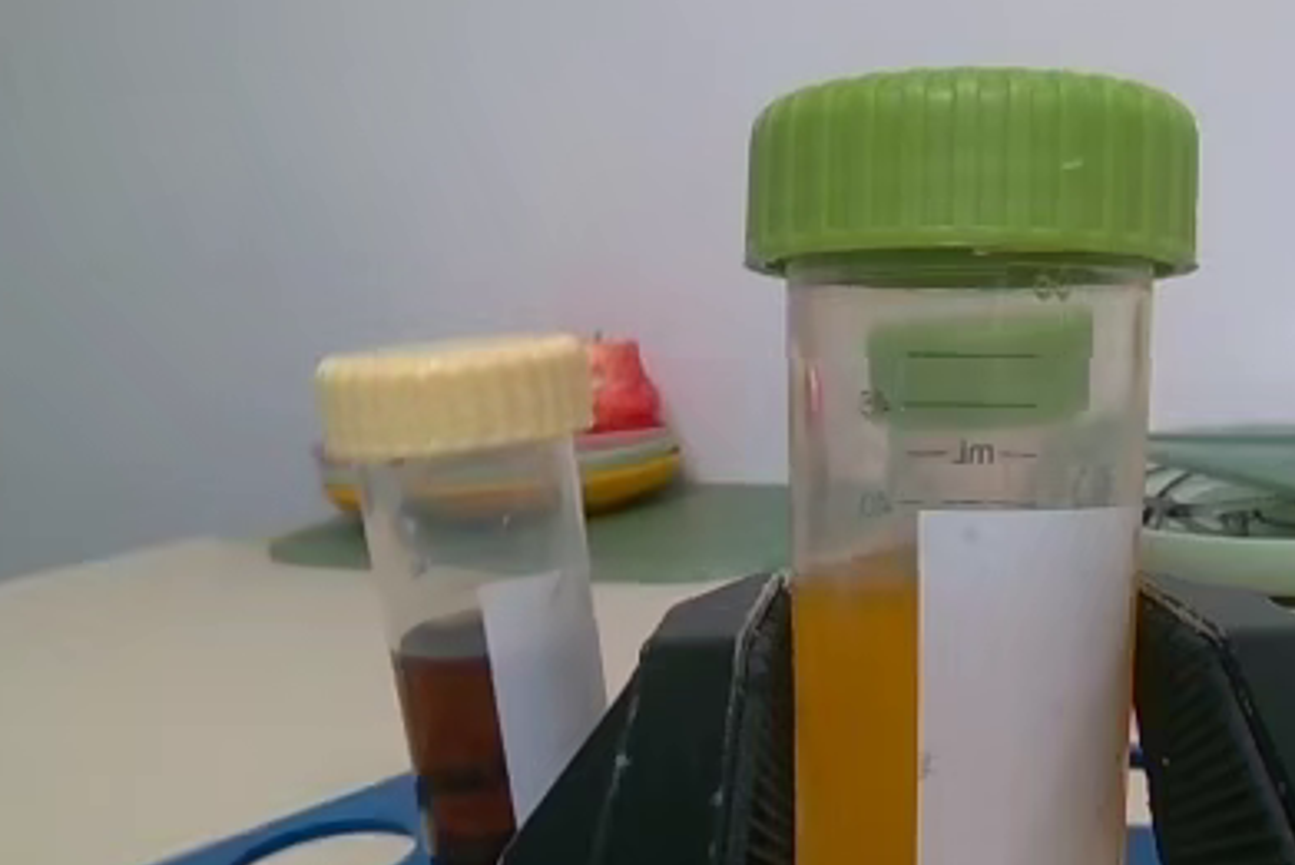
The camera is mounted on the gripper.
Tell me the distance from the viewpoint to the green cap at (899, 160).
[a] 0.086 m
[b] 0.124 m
a
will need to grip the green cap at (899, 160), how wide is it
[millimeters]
11 mm
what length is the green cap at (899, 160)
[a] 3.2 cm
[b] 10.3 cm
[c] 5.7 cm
a
